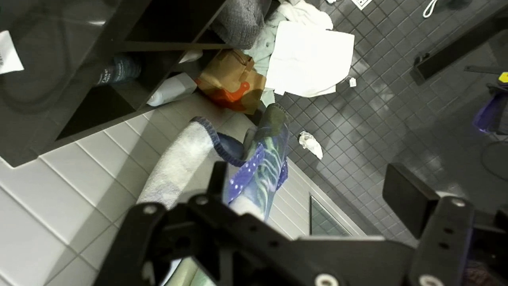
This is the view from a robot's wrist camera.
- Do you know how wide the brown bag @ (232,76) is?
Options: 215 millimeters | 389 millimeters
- 215 millimeters
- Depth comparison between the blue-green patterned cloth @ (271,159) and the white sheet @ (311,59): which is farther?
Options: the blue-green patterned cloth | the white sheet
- the white sheet
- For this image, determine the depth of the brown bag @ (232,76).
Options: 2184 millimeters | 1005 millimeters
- 1005 millimeters
